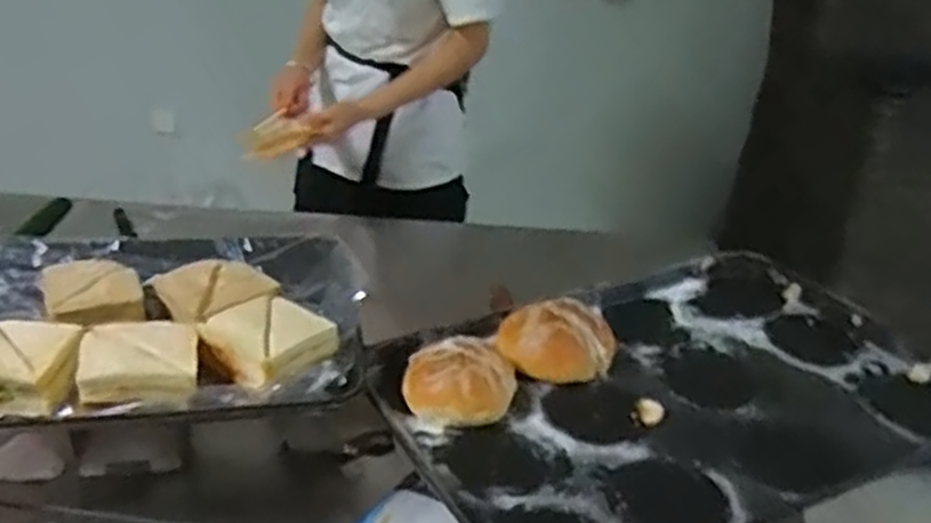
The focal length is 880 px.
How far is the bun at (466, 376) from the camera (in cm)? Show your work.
Edges: (401, 381), (517, 381)
Physical size ≈ 12.5 cm
Apparent size = 517 − 401 = 116 px
Distance = focal length × physical size / apparent size = 880 × 12.5 / 116 = 94.8 cm
